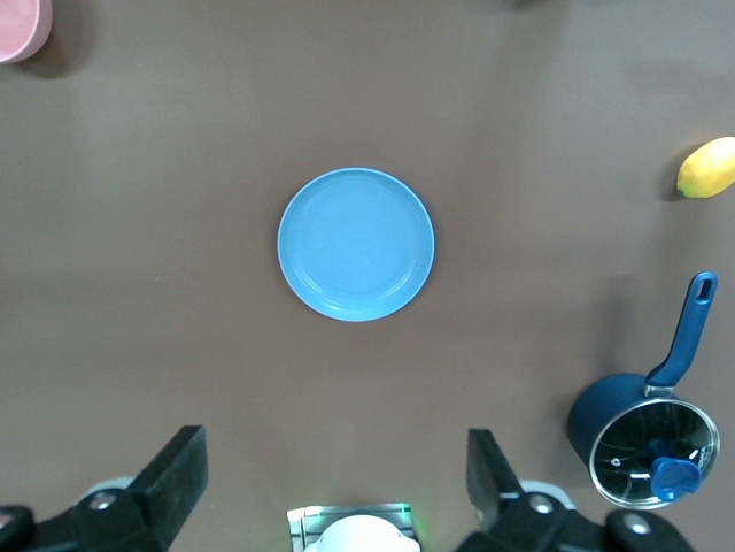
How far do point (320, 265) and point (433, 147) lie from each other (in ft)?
0.683

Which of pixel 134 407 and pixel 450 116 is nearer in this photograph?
pixel 450 116

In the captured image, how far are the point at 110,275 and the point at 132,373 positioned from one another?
0.145 metres

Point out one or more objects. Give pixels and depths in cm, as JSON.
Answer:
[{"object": "blue plate", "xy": [357, 244], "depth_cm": 58.5}]

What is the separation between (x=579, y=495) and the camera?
0.709 m

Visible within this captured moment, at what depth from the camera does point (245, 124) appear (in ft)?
1.788

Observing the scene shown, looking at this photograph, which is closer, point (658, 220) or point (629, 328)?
point (658, 220)

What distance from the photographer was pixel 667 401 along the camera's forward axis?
0.567m

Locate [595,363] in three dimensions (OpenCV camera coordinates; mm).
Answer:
(328, 126, 645)

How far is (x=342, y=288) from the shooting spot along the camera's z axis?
599mm

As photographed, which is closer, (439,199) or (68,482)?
(439,199)

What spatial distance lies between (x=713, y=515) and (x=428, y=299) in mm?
613

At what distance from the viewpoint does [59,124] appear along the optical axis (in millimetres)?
540

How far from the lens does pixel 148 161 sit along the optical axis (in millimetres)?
554

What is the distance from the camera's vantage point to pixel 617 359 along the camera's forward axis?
2.112ft

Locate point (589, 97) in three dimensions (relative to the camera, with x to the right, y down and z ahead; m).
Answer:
(0.271, -0.223, 0.545)

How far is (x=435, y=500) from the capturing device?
0.705 meters

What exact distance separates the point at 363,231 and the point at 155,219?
10.63 inches
